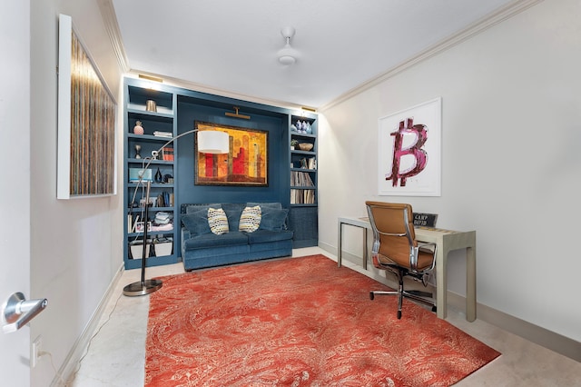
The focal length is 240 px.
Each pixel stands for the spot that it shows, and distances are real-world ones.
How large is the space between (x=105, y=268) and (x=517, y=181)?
380cm

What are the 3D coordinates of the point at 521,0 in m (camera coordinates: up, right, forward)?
(1.56, 1.87, 1.93)

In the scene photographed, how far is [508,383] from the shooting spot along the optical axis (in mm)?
1401

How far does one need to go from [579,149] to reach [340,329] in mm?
2174

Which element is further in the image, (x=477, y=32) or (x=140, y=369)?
(x=477, y=32)

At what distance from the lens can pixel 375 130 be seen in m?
3.39

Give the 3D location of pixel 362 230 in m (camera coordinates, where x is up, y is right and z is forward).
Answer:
(-0.56, 1.10, 3.63)

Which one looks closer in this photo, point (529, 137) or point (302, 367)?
point (302, 367)

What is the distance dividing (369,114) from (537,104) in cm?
184

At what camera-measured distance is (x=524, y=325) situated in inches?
75.2

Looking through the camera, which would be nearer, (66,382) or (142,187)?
(66,382)

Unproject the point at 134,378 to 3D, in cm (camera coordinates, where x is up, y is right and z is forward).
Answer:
(-110, -93, 142)

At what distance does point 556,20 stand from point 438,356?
2.62 metres

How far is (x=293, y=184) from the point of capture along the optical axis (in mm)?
4508

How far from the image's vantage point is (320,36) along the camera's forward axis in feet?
8.18

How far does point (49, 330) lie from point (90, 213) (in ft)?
3.02

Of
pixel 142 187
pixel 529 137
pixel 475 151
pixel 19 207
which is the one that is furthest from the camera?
pixel 142 187

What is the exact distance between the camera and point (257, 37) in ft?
8.29

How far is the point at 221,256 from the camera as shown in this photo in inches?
134

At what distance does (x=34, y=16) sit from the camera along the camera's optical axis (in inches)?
41.3

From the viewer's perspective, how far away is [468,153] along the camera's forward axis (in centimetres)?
233

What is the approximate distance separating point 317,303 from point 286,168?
8.63 feet

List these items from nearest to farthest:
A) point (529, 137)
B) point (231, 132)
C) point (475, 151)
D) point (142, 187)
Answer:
point (529, 137) → point (475, 151) → point (142, 187) → point (231, 132)
